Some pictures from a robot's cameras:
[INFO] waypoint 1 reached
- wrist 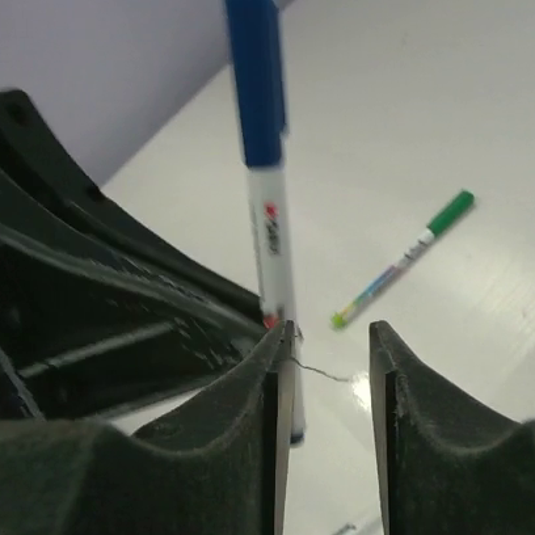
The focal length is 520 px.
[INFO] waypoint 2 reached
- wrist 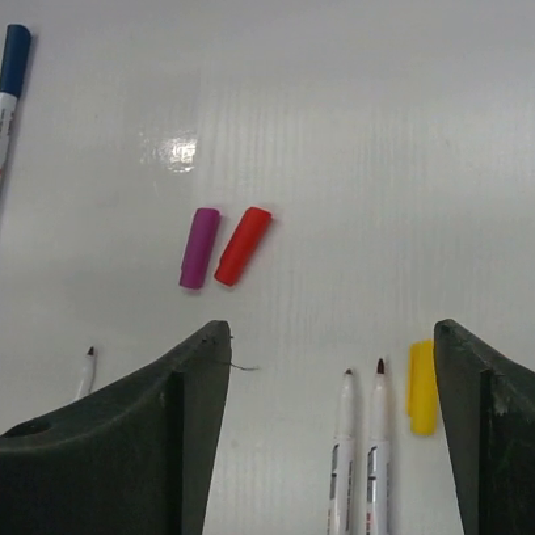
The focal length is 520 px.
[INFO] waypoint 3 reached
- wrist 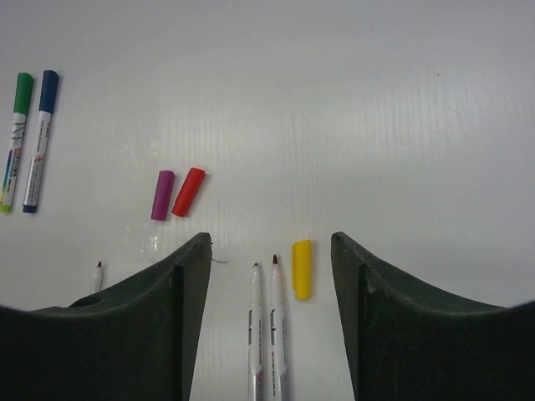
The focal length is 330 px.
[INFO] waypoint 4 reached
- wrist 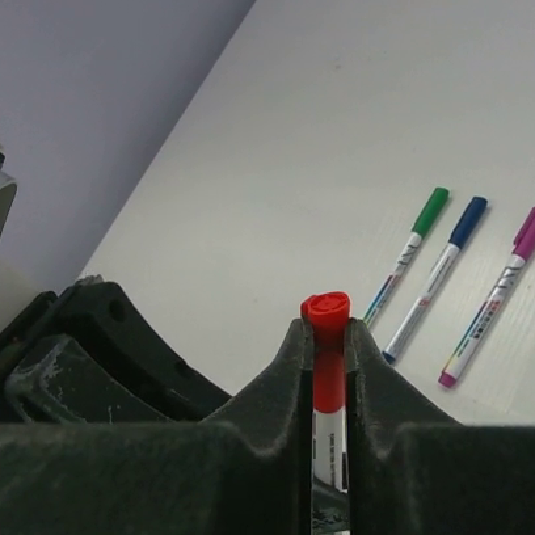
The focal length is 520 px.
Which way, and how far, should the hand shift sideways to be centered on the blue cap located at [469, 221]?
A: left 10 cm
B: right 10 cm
B: right 10 cm
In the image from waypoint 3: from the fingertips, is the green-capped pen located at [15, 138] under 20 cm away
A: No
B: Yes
A: No
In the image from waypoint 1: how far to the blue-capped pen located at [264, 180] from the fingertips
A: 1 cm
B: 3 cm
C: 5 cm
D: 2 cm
C: 5 cm
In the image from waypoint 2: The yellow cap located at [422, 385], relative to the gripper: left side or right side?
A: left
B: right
B: right
